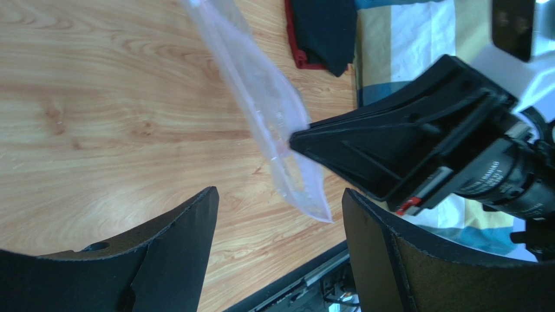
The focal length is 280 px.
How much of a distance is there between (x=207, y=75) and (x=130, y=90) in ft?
0.37

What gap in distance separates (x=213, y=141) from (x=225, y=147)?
0.076 feet

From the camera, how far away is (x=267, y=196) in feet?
1.64

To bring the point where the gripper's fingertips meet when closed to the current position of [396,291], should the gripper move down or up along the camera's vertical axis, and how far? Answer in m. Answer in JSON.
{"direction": "down", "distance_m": 0.018}

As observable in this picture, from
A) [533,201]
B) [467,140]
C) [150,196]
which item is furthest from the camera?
[150,196]

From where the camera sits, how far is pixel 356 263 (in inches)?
4.65

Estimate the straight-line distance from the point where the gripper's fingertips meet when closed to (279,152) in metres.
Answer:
0.07

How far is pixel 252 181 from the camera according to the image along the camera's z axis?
0.47 m

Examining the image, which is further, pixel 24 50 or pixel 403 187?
pixel 24 50

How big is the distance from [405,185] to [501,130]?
64mm

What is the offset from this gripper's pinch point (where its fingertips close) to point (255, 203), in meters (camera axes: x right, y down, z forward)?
(-0.044, 0.058, 0.328)

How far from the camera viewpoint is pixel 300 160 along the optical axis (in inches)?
8.34

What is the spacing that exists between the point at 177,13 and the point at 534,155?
414 mm

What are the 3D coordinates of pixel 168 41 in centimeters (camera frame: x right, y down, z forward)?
(-14.8, -15.3, 36.5)

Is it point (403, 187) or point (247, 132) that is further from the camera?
point (247, 132)

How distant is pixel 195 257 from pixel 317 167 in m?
0.13

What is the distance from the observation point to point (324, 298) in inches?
24.33

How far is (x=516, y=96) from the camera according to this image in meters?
0.17

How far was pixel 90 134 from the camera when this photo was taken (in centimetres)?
29.8

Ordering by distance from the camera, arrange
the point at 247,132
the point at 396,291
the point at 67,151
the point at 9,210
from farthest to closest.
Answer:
the point at 247,132 > the point at 67,151 > the point at 9,210 > the point at 396,291

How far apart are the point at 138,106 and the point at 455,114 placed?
0.33m

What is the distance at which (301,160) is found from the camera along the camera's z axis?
212 millimetres

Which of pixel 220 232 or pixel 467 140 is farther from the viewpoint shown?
pixel 220 232

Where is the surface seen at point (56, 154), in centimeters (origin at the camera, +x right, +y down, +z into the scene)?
(-22.3, -0.4, 27.6)

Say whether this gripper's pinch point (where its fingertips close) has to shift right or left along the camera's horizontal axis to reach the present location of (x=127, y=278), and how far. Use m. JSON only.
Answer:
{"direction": "left", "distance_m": 0.033}

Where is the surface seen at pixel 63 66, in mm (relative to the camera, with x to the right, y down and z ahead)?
(-221, -93, 282)

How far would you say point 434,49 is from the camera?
647 mm
